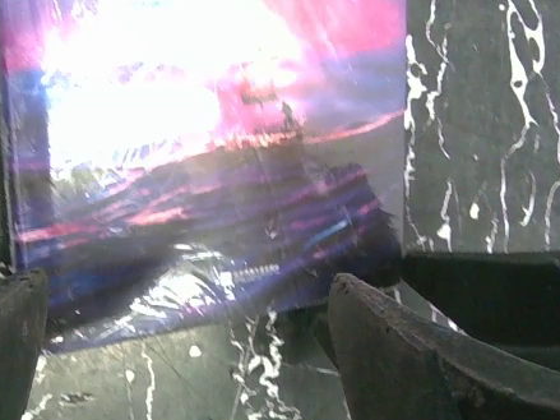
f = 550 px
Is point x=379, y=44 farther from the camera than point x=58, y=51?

Yes.

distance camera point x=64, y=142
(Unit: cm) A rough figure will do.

16 cm.

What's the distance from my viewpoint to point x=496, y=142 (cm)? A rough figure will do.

29 cm.

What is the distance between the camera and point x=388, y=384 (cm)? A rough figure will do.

11 cm.

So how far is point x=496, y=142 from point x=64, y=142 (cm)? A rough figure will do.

21 cm.

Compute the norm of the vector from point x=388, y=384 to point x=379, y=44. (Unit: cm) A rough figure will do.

15 cm.

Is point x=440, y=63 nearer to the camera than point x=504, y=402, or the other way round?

Point x=504, y=402.

